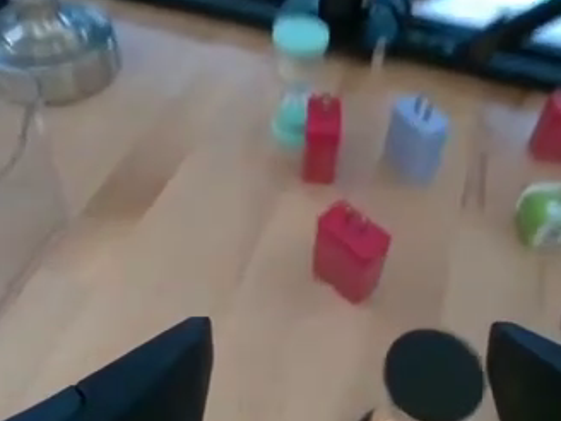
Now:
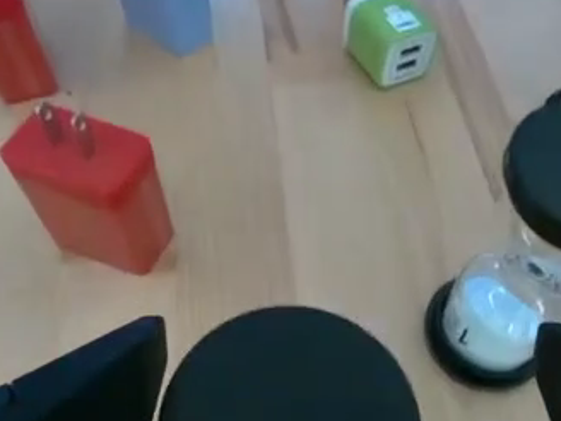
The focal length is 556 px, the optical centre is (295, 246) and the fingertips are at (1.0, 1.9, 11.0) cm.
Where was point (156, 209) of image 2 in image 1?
[378, 273]
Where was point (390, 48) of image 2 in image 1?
[543, 225]
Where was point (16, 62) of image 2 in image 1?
[322, 165]
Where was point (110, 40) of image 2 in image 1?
[370, 161]
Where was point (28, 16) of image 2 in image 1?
[340, 145]
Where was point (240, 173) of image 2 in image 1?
[424, 268]
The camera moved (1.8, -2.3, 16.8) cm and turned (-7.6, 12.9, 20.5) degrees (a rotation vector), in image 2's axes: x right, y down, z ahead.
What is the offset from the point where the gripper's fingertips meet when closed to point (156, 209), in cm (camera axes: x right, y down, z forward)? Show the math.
In image 1: (378, 273)
Lens distortion: small
With the camera's turn undone = (378, 273) rotated by (7.6, -12.9, -20.5) degrees = (246, 192)
Disparity in x = 246 - 156 = 90 px
Pixels from centre = 246 - 295 = -49 px
Depth = (focal length * move right - pixels from centre * move ahead) / disparity = (556 * 1.8 - (-49) * 16.8) / 90 = (1000.8 - (-823.2)) / 90 = 1824 / 90 = 20.3 cm
Right of the camera = (x - centre x) * depth / focal length = (156 - 295) * 20.3 / 556 = -5.1 cm
Down from the camera = (y - centre y) * depth / focal length = (209 - 246) * 20.3 / 556 = -1.4 cm
From the fingertips = (right, down, depth) - fingertips = (-5.1, -1.4, 20.3) - (1.0, 1.9, 11.0) = (-6.1, -3.3, 9.3) cm
Would the fingertips close on that exact spot? no
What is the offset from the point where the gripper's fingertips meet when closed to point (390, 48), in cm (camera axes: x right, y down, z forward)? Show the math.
In image 1: (543, 225)
Lens distortion: small
With the camera's turn undone = (543, 225) rotated by (7.6, -12.9, -20.5) degrees = (376, 95)
Disparity in y = 95 - 48 = 47 px
Pixels from centre = 95 - 246 = -151 px
Depth = (focal length * move down - pixels from centre * move ahead) / disparity = (556 * (-2.3) - (-151) * 16.8) / 47 = (-1278.8 - (-2536.8)) / 47 = 1258 / 47 = 26.8 cm
Right of the camera = (x - centre x) * depth / focal length = (390 - 295) * 26.8 / 556 = 4.6 cm
Down from the camera = (y - centre y) * depth / focal length = (48 - 246) * 26.8 / 556 = -9.5 cm
From the fingertips = (right, down, depth) - fingertips = (4.6, -9.5, 26.8) - (1.0, 1.9, 11.0) = (3.6, -11.4, 15.8) cm
Would the fingertips close on that exact spot? no
